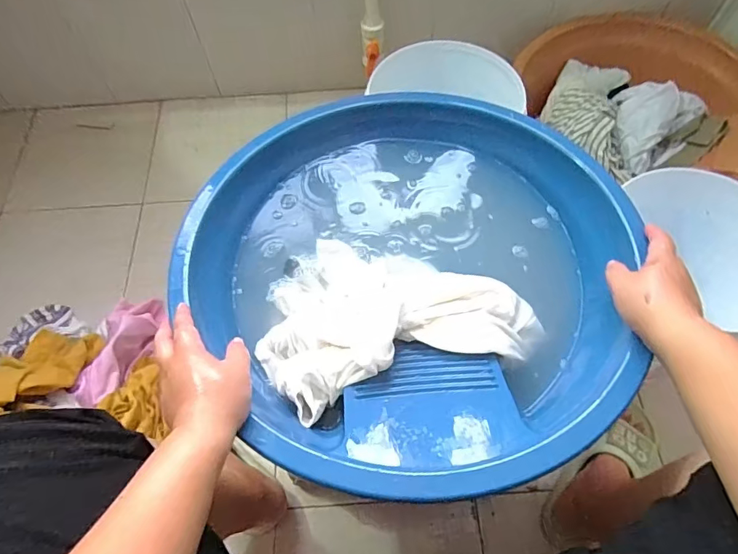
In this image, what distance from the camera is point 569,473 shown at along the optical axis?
27.23 inches

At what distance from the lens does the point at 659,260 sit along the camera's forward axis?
42.2 centimetres

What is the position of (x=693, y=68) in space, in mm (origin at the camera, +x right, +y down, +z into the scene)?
(689, -444, 1001)

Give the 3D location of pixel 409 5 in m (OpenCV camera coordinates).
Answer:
(0.082, -0.545, 0.946)

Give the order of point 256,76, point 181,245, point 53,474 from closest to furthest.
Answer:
point 53,474 < point 181,245 < point 256,76

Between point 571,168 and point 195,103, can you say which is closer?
point 571,168

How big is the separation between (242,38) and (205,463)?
96.3 cm

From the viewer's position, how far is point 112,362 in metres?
0.74

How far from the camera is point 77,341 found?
0.78 metres

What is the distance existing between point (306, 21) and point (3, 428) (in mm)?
917

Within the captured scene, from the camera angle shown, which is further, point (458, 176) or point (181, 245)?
point (458, 176)

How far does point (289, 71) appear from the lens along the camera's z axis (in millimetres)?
1080

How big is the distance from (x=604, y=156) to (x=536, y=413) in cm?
60.3

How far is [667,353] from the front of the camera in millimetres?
381

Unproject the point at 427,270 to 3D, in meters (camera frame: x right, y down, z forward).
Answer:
(0.070, -0.008, 0.564)

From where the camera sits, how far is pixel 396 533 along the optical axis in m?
0.71

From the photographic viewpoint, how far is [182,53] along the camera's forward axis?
1.07 meters

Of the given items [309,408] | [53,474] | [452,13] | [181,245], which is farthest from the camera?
[452,13]

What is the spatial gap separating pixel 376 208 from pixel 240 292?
0.20 meters

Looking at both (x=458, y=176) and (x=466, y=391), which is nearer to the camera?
(x=466, y=391)

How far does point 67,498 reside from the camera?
0.38 m

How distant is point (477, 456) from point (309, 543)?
44.9 centimetres

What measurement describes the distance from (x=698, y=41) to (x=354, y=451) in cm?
110.0
